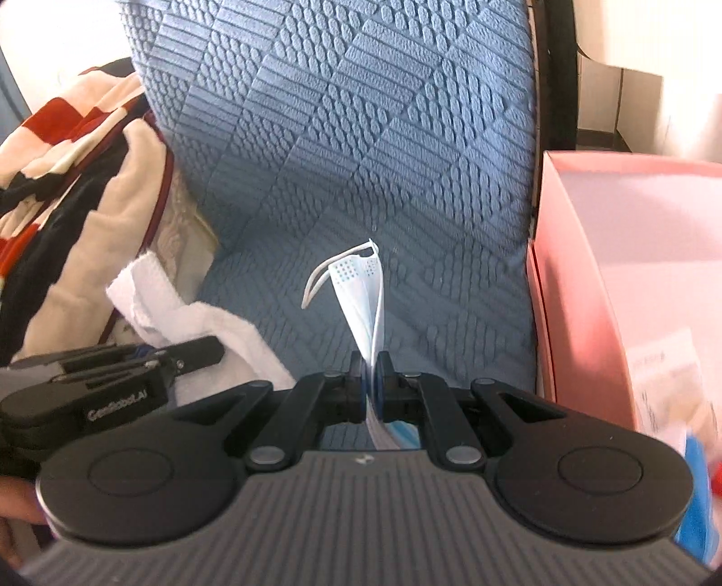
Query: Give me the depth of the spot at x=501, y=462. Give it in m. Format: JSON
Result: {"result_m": 0.052}
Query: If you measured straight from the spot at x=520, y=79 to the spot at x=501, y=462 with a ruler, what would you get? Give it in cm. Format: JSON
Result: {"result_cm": 21.8}
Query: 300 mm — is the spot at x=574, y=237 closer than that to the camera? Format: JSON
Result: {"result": true}
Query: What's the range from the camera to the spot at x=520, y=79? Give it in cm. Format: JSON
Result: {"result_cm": 17.4}
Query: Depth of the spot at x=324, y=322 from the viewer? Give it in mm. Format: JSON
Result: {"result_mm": 289}
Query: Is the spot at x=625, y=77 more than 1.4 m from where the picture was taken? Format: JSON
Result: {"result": false}
